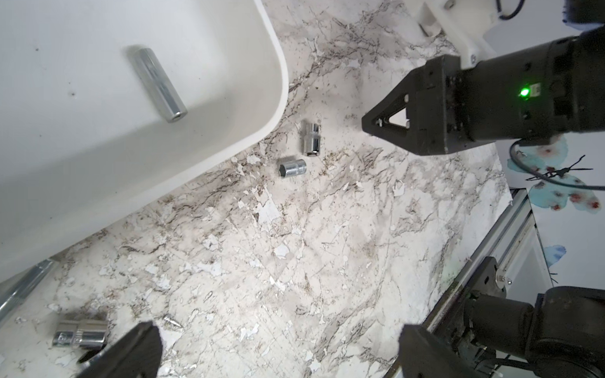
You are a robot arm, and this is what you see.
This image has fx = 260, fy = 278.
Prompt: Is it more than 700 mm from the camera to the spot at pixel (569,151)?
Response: Nope.

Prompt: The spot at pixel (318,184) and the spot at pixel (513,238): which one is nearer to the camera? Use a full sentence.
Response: Out of the spot at pixel (318,184) and the spot at pixel (513,238), closest to the camera is the spot at pixel (318,184).

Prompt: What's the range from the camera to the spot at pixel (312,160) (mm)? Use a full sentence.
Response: The depth of the spot at pixel (312,160) is 276 mm.

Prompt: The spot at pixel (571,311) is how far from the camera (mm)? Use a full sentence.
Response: Measured from the camera, the spot at pixel (571,311) is 290 mm away.

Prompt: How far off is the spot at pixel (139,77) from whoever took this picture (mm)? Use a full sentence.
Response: The spot at pixel (139,77) sits 182 mm from the camera.

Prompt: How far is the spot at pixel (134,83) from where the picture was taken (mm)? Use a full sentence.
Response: From the lens, the spot at pixel (134,83) is about 180 mm away.

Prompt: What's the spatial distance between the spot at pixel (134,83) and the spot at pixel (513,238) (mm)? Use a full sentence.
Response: In the real scene, the spot at pixel (134,83) and the spot at pixel (513,238) are separated by 637 mm, point to point.

